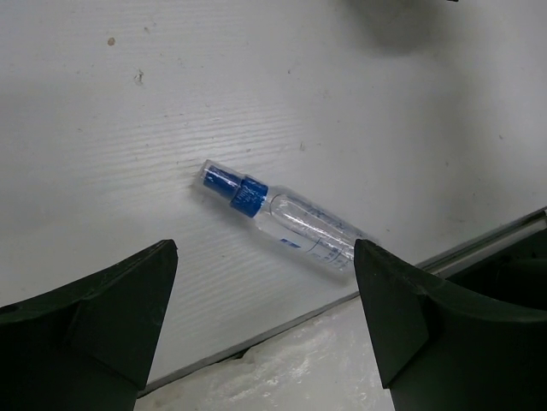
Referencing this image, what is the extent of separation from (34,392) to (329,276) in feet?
0.652

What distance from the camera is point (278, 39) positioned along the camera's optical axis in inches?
10.18

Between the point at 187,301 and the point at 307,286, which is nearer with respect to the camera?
the point at 187,301

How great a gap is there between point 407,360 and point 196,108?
0.642ft

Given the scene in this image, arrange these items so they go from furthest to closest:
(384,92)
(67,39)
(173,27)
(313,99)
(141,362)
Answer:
(384,92) → (313,99) → (173,27) → (67,39) → (141,362)

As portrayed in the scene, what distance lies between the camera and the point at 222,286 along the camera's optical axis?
0.214 meters

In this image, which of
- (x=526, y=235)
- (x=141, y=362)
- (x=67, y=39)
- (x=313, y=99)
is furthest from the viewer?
(x=526, y=235)

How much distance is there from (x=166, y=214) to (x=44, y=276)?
72mm

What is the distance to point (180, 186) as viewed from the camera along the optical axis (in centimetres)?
21.4

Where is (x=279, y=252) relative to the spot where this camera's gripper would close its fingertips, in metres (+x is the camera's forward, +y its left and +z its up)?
(0.083, -0.008, -0.013)

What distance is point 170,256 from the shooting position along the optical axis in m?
0.144

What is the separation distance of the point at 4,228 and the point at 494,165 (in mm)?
399

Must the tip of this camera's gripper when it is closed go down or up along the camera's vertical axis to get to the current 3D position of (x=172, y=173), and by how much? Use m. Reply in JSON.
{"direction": "up", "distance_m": 0.040}

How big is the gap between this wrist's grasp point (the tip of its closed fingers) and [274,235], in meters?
0.066

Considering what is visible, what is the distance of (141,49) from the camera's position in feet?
0.712

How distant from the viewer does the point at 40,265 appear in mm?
179

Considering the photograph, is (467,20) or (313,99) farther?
(467,20)

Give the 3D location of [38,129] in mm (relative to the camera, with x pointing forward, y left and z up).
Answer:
(188, 135, 46)

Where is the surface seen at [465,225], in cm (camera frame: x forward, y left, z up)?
(30.4, -17.4, -1.4)

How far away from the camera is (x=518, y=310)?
70 mm

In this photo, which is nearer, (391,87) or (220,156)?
(220,156)

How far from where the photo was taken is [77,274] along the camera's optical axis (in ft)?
0.607

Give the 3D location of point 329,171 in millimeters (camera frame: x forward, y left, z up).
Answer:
(258, -41, 30)

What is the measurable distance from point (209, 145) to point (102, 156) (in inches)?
2.58

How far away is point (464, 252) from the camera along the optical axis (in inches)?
11.81

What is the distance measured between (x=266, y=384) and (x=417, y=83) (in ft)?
0.933

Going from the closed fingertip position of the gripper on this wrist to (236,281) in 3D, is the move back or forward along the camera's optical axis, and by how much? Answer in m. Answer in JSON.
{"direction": "forward", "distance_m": 0.069}
